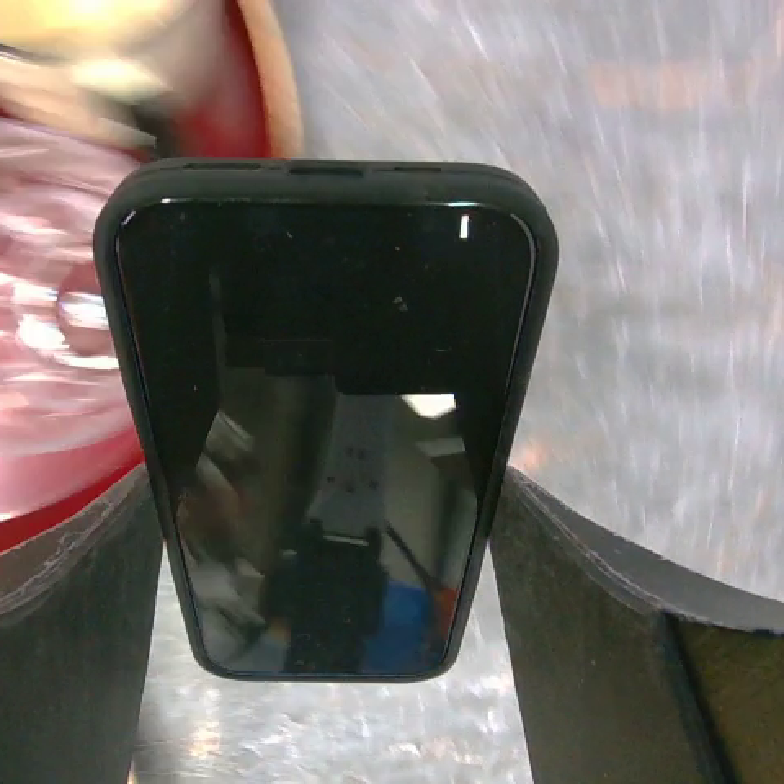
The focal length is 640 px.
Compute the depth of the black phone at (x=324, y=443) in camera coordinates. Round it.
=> Maybe 13 centimeters.
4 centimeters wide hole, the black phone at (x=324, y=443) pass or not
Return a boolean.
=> False
